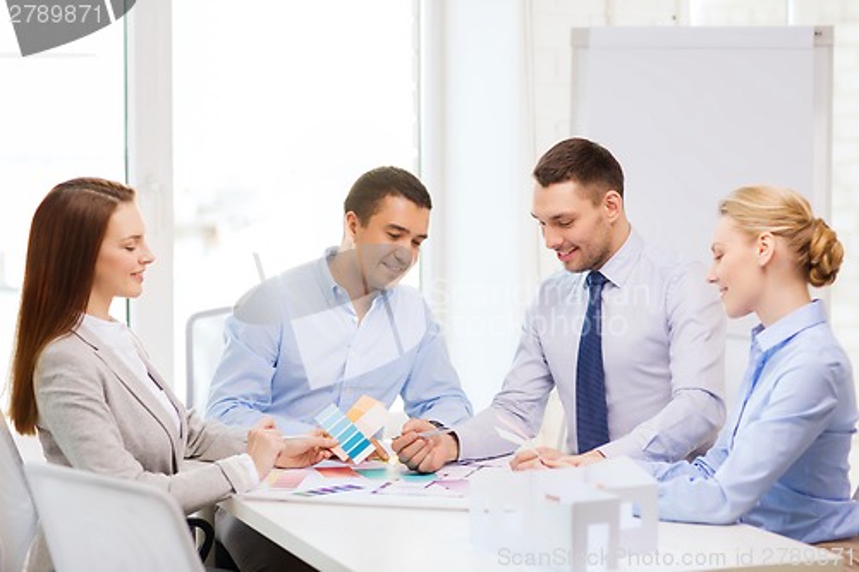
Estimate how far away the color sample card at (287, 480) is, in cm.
241.0
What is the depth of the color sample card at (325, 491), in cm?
229.9
